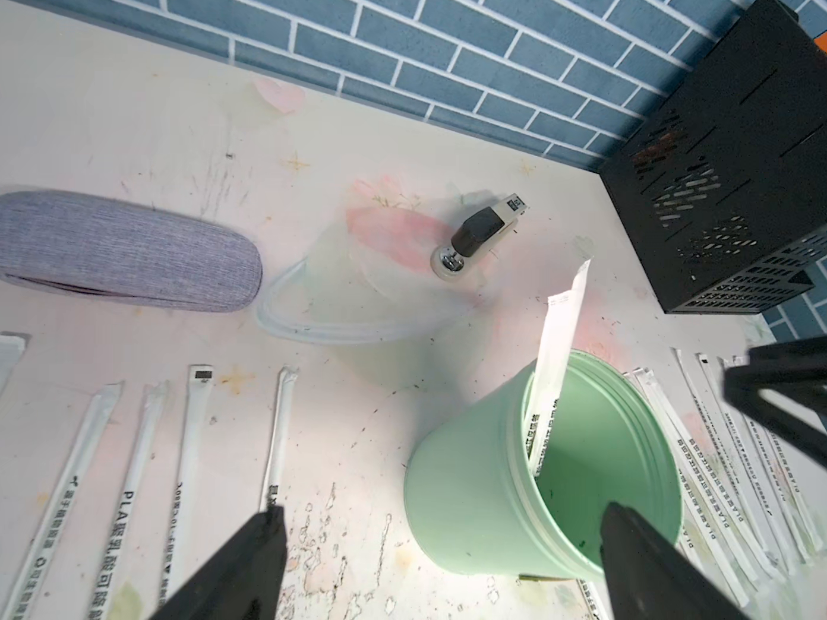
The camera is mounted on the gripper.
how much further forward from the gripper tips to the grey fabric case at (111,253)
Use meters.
0.18
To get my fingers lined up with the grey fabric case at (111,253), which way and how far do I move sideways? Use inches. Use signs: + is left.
8
